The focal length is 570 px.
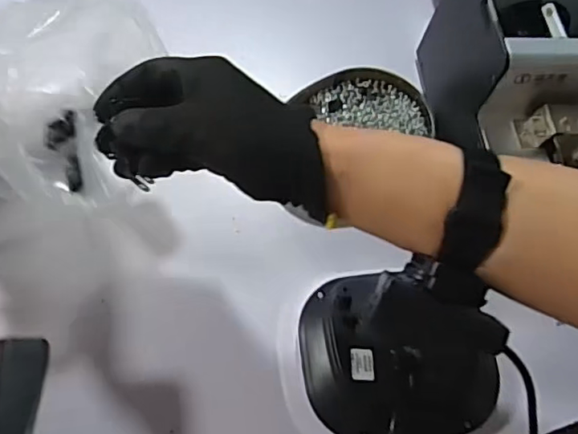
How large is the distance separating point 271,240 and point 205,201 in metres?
0.064

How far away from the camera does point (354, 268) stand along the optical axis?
45.6 cm

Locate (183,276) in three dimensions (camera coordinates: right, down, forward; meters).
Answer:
(-0.085, 0.045, 0.459)

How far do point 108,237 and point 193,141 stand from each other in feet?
0.581

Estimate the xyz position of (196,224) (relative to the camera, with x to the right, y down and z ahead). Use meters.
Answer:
(-0.077, 0.004, 0.473)

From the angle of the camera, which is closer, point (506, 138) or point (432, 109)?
point (506, 138)

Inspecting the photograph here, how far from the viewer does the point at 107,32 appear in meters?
0.439

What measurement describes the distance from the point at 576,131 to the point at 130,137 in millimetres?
323

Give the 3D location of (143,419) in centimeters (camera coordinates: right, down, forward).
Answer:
(-10.2, 13.8, 41.4)

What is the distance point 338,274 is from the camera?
458 mm

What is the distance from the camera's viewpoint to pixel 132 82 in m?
0.346

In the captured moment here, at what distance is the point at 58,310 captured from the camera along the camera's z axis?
0.437m

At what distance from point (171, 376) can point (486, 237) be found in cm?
24.7

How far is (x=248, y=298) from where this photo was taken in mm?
458

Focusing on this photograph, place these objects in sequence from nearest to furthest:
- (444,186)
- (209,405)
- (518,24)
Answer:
(444,186) < (209,405) < (518,24)

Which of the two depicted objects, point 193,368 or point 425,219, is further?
point 193,368

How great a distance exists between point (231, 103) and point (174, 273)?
0.192 metres

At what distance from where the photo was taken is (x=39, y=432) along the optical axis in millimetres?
400

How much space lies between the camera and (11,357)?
1.120 ft

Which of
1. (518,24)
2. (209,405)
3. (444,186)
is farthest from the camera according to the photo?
(518,24)

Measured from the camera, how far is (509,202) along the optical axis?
0.305 metres

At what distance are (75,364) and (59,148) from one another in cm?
17.3

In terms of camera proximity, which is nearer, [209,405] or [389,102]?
[209,405]
